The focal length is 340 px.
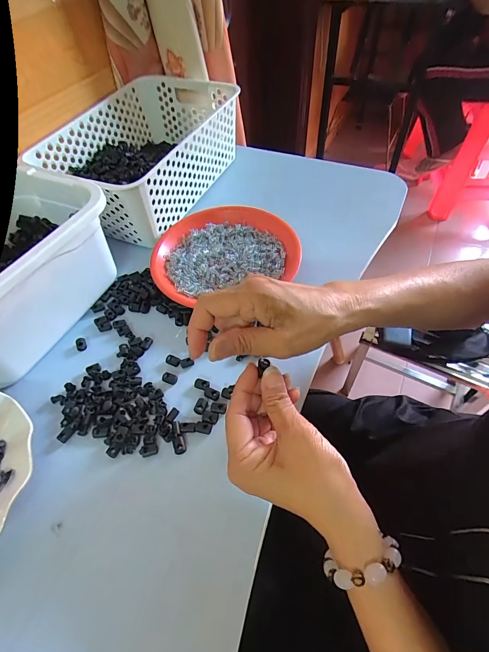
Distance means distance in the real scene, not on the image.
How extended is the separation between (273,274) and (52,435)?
0.305m

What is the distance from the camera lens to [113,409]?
33.9 centimetres

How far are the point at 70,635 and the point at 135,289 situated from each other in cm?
33.4

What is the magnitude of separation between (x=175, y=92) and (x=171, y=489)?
0.620 m

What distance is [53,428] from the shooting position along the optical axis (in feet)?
1.089

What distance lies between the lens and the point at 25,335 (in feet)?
1.160

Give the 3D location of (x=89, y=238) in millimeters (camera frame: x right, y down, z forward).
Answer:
(-179, -101, 383)

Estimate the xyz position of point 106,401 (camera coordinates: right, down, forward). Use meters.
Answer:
(-0.142, 0.078, 0.345)

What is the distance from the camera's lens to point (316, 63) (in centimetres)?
135.8

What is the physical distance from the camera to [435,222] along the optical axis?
4.770 ft

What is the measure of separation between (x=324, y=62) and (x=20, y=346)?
1.585m

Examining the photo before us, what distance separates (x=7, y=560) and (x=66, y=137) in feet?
1.717

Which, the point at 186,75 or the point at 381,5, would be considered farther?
the point at 381,5

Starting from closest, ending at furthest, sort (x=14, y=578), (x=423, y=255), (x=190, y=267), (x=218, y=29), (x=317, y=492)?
1. (x=317, y=492)
2. (x=14, y=578)
3. (x=190, y=267)
4. (x=218, y=29)
5. (x=423, y=255)

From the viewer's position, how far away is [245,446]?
0.246 meters

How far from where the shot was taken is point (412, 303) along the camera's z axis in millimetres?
304

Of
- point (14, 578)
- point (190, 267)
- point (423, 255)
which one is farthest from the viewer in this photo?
point (423, 255)

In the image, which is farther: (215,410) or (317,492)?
(215,410)

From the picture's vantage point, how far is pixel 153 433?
32.7 centimetres

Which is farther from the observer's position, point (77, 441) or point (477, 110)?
point (477, 110)

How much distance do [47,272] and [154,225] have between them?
16.4cm

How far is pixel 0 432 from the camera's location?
32.2 centimetres

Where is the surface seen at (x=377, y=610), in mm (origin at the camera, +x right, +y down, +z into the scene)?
(85, 183, 219)
